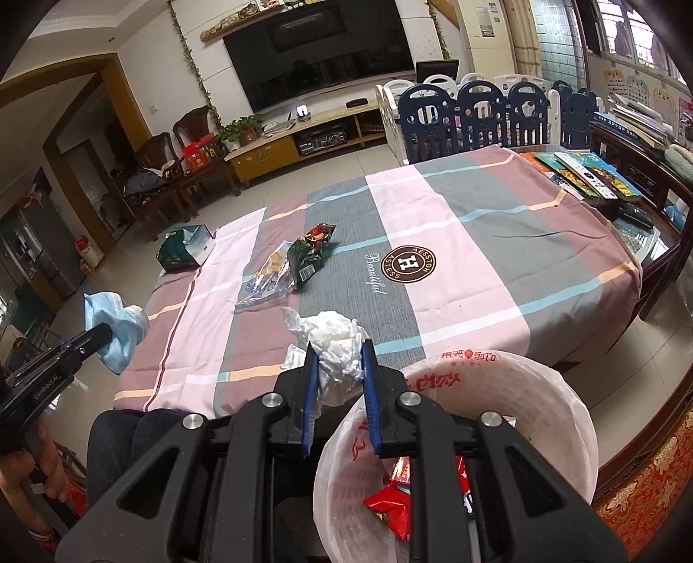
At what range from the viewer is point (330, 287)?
1.310 feet

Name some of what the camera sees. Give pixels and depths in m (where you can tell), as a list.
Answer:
- green snack packet (310, 256): 0.424 m
- striped tablecloth (455, 225): 0.416 m
- clear plastic bag (267, 279)
- crumpled white tissue (336, 342): 0.112 m
- lined trash bin (563, 390)

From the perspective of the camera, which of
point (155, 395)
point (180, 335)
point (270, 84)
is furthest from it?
point (270, 84)

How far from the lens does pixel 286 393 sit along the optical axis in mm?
85

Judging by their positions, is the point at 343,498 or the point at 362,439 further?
the point at 362,439

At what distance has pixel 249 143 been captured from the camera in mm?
2148

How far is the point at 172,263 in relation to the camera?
585 mm

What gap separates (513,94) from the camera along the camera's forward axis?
1.100 meters

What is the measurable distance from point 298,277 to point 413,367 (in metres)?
0.223

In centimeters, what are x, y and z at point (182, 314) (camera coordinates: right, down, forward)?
(-32.3, 6.7, 46.4)

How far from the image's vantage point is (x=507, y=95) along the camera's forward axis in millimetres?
1123

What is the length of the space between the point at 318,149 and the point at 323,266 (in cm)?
210.4

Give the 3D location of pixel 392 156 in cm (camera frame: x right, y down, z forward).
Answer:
(39.4, -99.9, 195.0)

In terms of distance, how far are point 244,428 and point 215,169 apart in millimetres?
2608

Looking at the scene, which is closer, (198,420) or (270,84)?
(198,420)

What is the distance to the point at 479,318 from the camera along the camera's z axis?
287 mm

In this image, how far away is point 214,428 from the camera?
2.72 inches

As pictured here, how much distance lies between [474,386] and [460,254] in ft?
0.631
